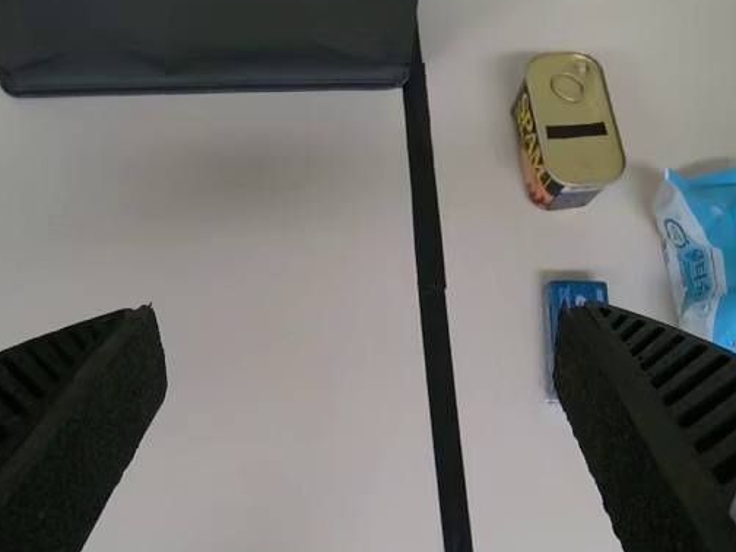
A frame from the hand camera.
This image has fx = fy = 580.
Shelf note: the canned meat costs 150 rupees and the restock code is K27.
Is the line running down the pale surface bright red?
No, it's black.

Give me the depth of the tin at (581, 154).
Around 0.370 metres.

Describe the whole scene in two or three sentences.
A gripper with two dark, ribbed fingers is over a pale surface divided by a black line. To the right of the line are a Spam can, a small blue item partly hidden by a finger, and a blue-and-white soft pack. A dark object lies along the top edge on the left, and the area below it is empty.

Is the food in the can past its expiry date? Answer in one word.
Unknown

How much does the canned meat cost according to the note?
150 rupees

